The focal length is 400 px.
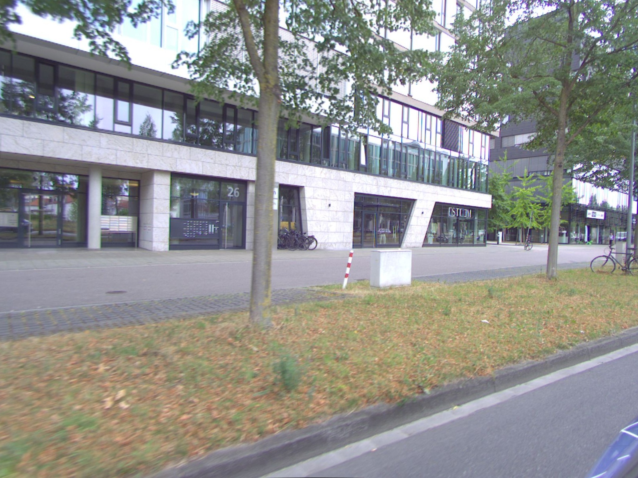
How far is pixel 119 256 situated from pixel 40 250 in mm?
3275

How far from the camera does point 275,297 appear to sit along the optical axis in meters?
7.99

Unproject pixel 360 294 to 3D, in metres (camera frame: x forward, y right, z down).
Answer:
(8.02, 0.84, 1.08)

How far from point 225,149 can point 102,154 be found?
216 inches

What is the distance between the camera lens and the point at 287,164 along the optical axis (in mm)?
21055

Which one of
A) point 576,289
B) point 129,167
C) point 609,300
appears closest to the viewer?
point 609,300

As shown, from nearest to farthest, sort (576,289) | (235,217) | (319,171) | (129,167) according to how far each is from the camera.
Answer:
(576,289) → (129,167) → (235,217) → (319,171)

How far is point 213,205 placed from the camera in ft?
77.3

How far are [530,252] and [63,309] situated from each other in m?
27.9

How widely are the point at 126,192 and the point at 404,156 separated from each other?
1974 cm

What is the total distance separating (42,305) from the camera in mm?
6750

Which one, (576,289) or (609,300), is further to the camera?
(576,289)

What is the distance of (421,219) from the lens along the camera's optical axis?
28.7 m

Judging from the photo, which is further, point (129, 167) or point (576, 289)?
point (129, 167)

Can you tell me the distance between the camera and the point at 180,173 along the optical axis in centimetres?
1786

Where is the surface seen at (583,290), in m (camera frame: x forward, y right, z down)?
(9.32, 6.19, 1.15)

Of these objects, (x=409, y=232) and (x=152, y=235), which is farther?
(x=409, y=232)

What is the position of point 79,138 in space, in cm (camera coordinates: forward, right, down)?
(1496, -910, -367)

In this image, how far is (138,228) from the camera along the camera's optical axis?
61.1ft

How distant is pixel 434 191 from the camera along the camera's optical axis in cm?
2959

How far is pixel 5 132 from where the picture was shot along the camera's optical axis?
44.4ft

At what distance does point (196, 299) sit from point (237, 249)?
11.2 metres

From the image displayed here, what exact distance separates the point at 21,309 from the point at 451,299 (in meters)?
7.51
